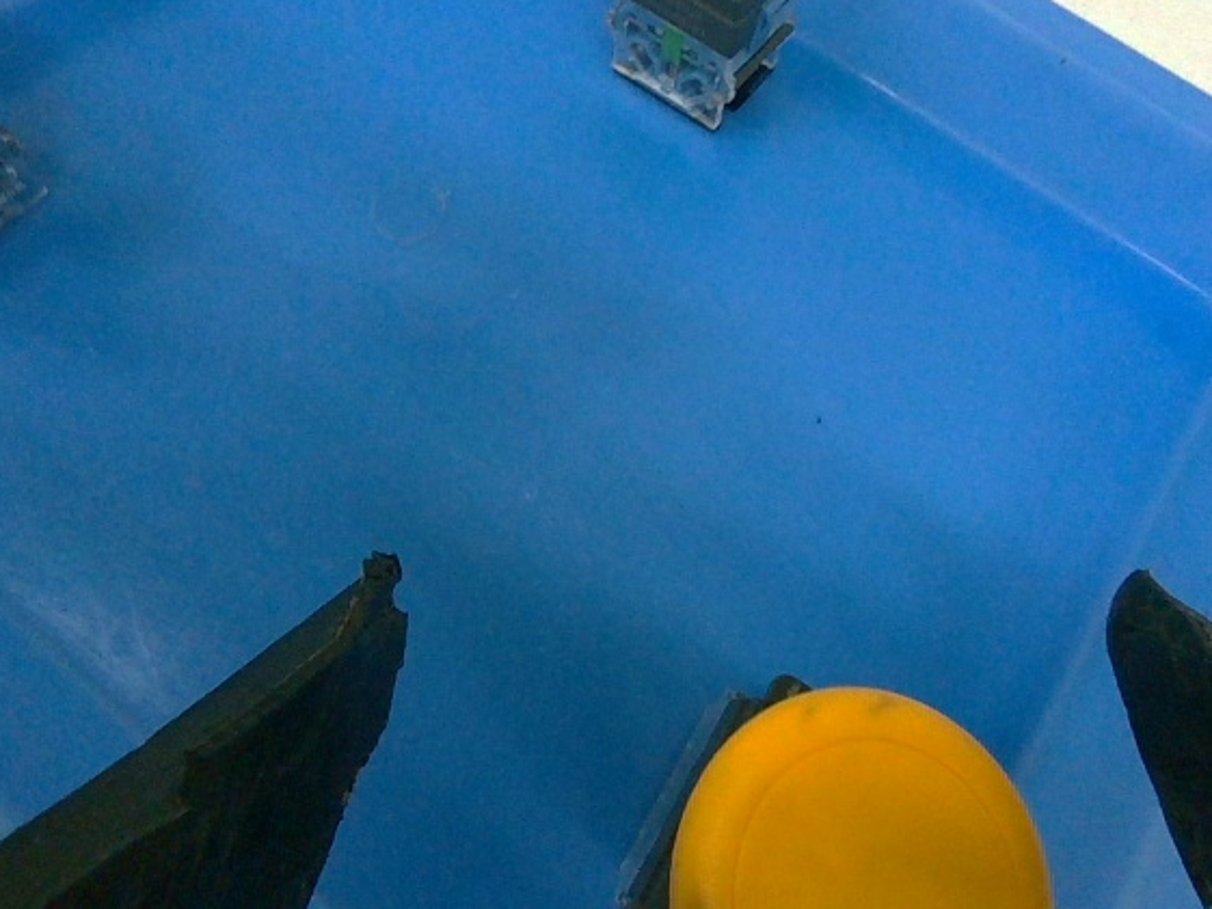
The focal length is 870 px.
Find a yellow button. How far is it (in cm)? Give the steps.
Position in the image: (858, 808)
Opposite edges: (690, 797), (1020, 797)
Span in pixels = 1020 − 690 = 330 px
True span ≈ 3.3 cm
Distance = focal length × true span / span in pixels = 870 × 3.3 / 330 = 8.7 cm
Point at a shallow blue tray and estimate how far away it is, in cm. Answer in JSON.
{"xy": [515, 305], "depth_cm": 18.7}
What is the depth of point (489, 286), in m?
0.189
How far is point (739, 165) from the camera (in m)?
0.209
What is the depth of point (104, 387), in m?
0.170
